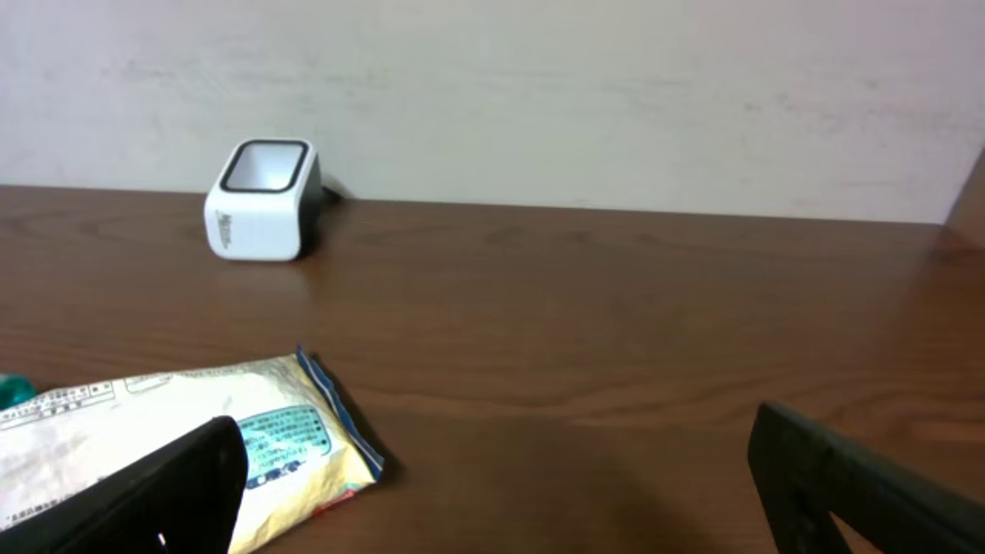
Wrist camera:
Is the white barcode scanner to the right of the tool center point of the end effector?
Nope.
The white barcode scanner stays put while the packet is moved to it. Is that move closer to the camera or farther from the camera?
Farther.
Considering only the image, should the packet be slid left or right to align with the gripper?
Right.
